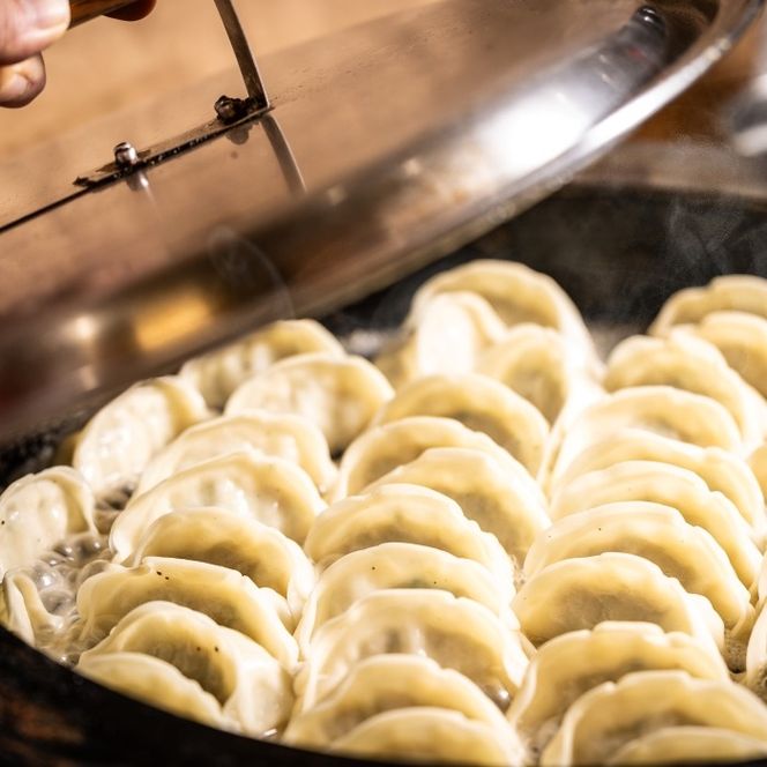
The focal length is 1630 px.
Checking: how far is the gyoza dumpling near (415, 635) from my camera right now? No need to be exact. 24in
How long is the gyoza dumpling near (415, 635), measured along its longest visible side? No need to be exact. 3in
